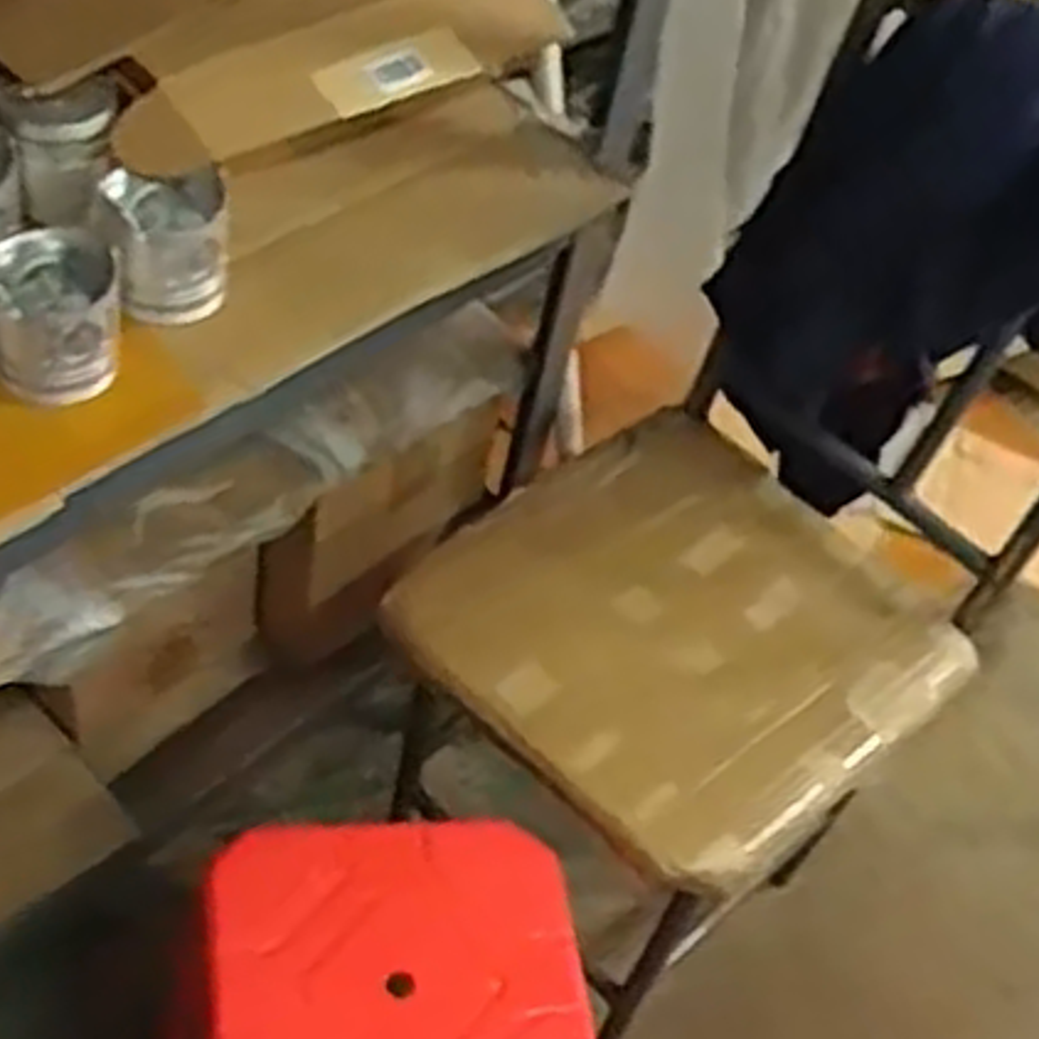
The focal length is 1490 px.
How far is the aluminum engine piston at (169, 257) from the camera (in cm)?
106.7
